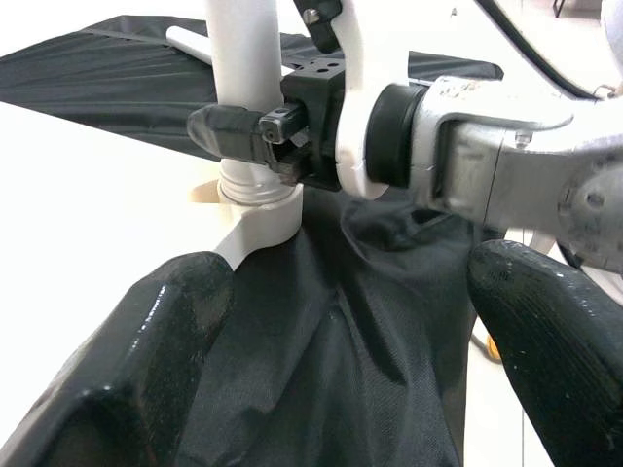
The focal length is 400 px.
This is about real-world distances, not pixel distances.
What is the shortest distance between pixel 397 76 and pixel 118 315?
0.15 meters

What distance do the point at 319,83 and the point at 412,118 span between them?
0.04m

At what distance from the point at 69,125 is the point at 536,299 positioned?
0.35m

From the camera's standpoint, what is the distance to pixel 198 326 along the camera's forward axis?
0.08 metres

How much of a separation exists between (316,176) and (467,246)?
10.9 centimetres

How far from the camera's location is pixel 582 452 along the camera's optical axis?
0.06m

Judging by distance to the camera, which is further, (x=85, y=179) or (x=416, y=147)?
(x=85, y=179)

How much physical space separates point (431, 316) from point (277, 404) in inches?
3.45

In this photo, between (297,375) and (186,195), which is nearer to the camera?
(297,375)

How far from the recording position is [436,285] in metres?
0.21

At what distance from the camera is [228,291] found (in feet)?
0.31

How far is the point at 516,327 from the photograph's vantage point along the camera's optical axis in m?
0.08

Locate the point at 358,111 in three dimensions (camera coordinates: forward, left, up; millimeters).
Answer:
(160, -20, 51)

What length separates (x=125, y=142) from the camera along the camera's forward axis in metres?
0.29

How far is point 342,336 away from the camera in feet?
0.62

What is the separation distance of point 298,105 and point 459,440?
159 millimetres

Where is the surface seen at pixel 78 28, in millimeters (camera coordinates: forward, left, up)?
(553, 335, 297)

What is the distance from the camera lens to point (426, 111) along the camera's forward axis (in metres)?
0.15

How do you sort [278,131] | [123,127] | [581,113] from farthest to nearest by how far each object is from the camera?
[123,127] > [278,131] > [581,113]

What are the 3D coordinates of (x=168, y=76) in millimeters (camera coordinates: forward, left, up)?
(427, 158, 175)

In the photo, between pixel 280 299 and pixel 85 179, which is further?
pixel 85 179

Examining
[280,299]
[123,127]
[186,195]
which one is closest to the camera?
[280,299]

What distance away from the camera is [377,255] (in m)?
0.23
